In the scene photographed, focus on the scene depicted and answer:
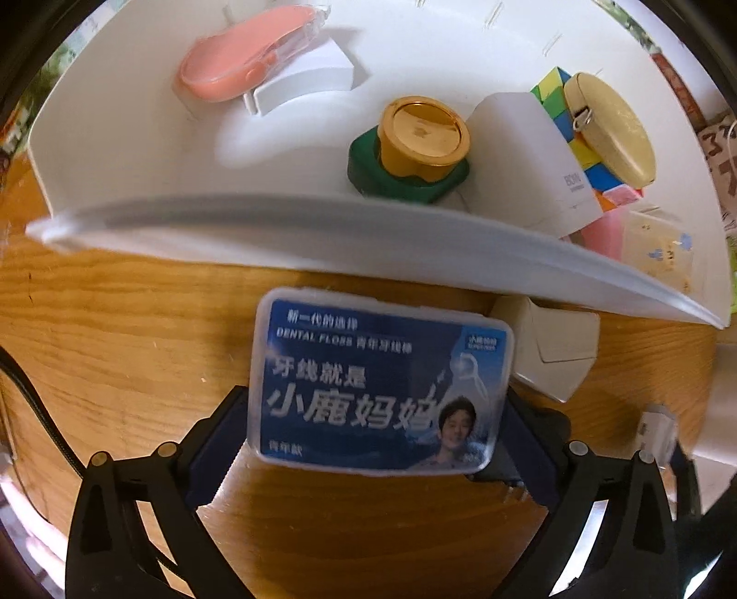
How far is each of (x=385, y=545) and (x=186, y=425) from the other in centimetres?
10.6

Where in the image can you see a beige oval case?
[613,129]

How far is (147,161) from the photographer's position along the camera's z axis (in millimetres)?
80

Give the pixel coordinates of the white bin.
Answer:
(277, 217)

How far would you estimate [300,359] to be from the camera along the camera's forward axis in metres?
0.084

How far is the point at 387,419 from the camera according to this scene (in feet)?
0.284

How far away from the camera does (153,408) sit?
9.0 cm

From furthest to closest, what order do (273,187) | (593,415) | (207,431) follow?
(593,415), (273,187), (207,431)

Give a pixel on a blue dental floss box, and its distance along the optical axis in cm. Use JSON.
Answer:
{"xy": [383, 383], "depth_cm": 8.6}

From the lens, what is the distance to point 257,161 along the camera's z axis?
3.75 inches

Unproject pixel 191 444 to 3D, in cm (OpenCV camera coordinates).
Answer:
(-5.4, 4.1, 6.6)

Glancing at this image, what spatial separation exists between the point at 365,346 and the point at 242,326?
0.154 ft

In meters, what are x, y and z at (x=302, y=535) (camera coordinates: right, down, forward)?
(-0.031, 0.105, 0.097)

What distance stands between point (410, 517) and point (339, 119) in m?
0.178

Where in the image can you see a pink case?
(249, 55)

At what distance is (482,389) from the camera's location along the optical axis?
91 mm

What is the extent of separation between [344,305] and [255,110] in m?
0.098

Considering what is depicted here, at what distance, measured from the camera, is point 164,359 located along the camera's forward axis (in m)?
0.092

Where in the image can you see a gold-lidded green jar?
[415, 143]

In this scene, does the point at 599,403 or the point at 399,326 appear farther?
the point at 599,403

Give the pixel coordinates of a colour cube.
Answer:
[585,157]

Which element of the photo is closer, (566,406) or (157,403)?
(157,403)

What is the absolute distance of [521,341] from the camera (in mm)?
104
